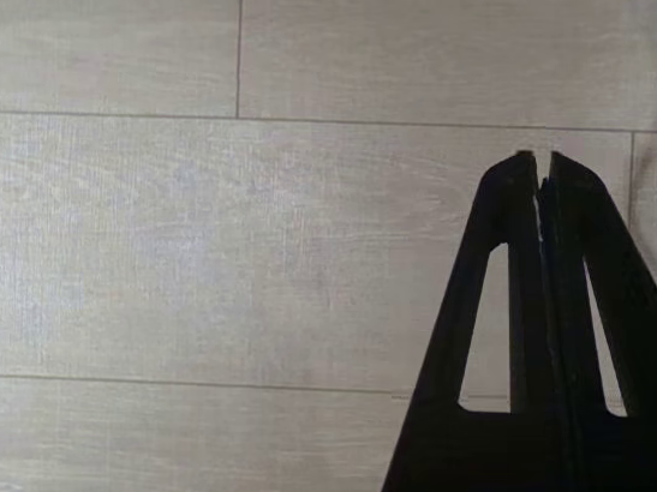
Operator: Give me the direct distance from the spot at (351,418) to the spot at (249,175). Measure in cm. Leave out the unit.
Robot: 19.3
Operator: What depth does the camera see the spot at (387,364) at, in cm? Leave out the unit.
Robot: 57.9
Operator: Please verify whether the lens is less than 140 cm from the spot at (298,361).
Robot: Yes
Operator: Range to the spot at (30,241), in cm? Leave out the unit.
Robot: 63.1
